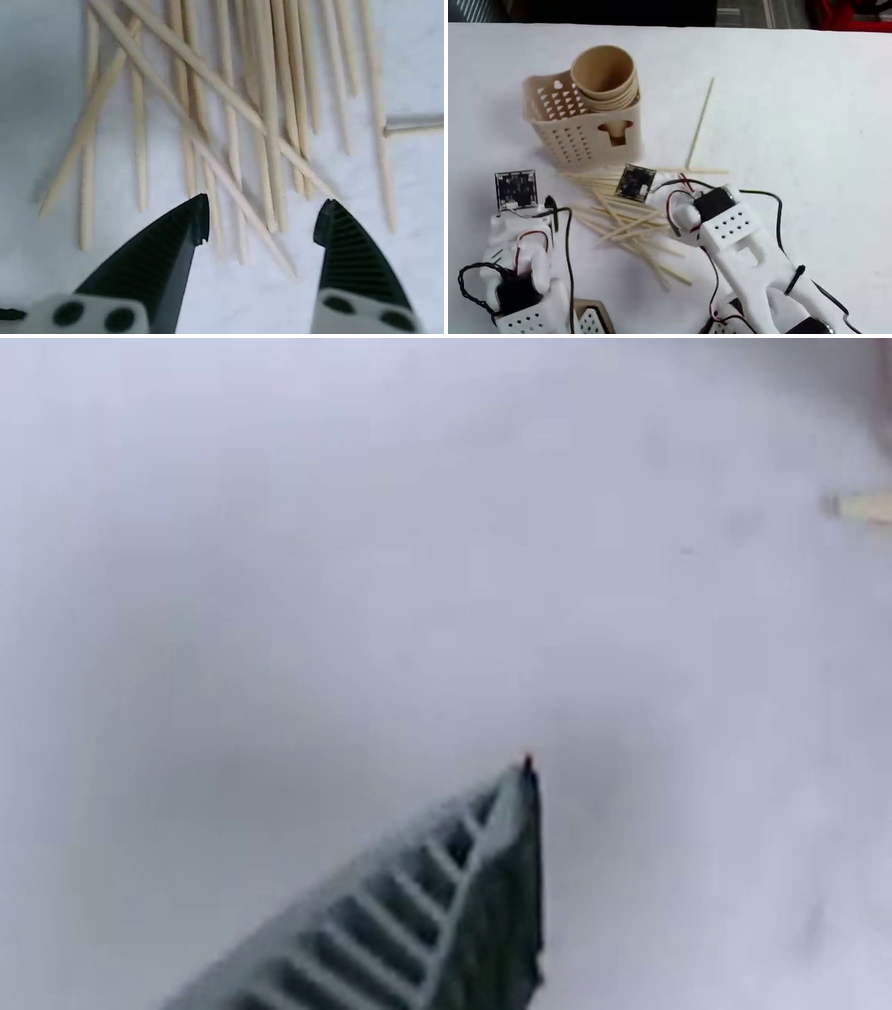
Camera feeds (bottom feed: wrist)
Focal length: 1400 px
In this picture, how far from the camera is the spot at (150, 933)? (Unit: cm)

21.0 cm

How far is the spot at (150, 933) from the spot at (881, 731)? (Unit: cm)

10.6 cm

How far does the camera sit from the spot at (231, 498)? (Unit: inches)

9.2 in

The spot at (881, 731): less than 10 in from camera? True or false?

True

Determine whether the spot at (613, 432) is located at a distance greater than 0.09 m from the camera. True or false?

True

